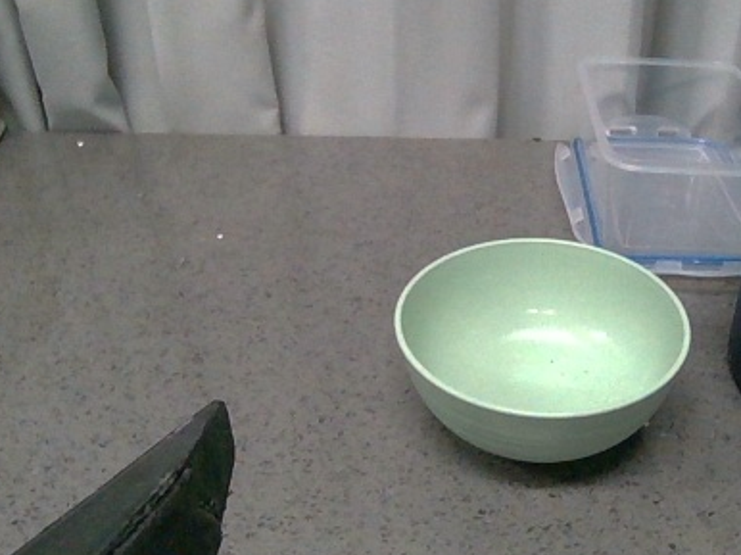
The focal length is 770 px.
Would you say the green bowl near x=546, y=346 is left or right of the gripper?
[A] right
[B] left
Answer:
A
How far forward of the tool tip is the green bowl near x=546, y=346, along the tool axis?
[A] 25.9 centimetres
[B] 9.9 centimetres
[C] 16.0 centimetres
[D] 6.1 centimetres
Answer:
A
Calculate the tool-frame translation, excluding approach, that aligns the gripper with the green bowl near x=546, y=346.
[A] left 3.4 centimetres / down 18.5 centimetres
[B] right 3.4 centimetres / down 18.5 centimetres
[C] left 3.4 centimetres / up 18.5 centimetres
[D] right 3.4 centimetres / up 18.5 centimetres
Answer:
B
